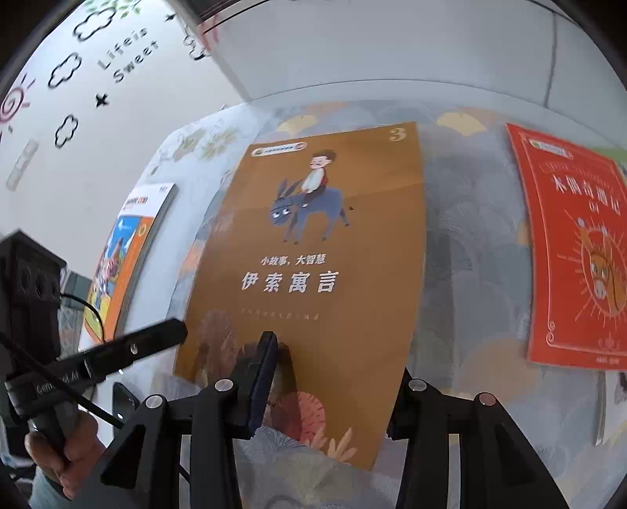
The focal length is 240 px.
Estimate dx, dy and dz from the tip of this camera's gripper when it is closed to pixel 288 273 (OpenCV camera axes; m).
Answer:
(-0.017, -0.038, 0.007)

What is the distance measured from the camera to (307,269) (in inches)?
5.16

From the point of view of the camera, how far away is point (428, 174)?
166mm

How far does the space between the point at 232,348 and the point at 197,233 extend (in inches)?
5.94

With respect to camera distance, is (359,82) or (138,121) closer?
(359,82)

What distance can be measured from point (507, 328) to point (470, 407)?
0.272 ft

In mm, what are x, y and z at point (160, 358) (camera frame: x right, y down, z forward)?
(-158, 84, 201)

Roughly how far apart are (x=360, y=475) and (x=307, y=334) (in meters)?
0.102

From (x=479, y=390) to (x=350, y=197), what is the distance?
0.142 m

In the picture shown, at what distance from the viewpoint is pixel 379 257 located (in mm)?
115

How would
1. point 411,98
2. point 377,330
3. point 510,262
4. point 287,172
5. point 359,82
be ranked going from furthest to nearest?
point 359,82 > point 411,98 > point 287,172 > point 510,262 > point 377,330

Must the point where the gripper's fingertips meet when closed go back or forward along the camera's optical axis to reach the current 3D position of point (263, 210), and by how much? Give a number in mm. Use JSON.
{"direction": "forward", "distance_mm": 38}

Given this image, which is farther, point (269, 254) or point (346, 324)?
point (269, 254)

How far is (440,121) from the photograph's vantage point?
183 millimetres

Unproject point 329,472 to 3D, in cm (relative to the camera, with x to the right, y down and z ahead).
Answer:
(0.9, 12.7, 11.8)

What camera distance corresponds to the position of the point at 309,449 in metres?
0.128

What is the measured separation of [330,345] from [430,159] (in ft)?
0.563

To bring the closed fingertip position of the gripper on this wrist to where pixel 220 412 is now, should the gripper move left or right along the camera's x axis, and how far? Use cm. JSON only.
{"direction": "left", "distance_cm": 3.0}

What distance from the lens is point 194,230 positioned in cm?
23.8

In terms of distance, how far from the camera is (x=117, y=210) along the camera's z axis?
3.140 ft

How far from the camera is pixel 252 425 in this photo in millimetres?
65

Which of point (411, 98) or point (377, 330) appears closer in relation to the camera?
point (377, 330)

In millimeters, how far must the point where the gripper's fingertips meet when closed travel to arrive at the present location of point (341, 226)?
66

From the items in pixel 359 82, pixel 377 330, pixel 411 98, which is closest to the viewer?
pixel 377 330

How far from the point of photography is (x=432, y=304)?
13.5cm

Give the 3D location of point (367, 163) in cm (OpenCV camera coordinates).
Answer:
(3.5, -7.6, 14.8)

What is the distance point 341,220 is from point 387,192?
0.032 meters
